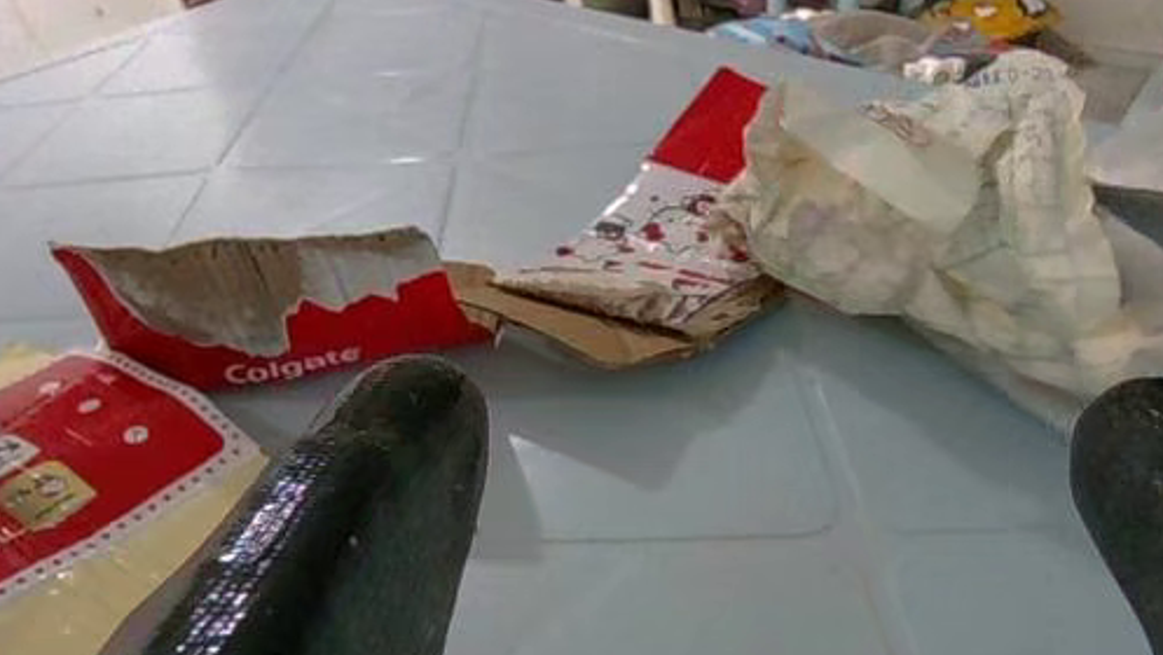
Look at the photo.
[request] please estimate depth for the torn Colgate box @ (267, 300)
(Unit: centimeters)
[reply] 27.0 cm
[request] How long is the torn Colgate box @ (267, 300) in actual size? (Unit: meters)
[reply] 0.108 m
